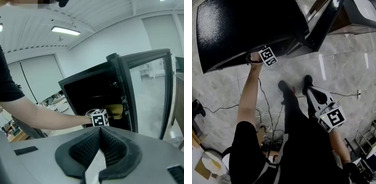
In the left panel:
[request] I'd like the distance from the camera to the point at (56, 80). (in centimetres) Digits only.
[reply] 353.5
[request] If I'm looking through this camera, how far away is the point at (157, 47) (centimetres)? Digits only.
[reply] 217.0
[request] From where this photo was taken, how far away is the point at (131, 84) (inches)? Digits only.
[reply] 7.5
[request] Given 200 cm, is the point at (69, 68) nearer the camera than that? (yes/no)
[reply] No
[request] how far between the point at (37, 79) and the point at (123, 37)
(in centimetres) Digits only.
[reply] 435.5
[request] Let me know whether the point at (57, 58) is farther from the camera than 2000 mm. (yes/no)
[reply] Yes
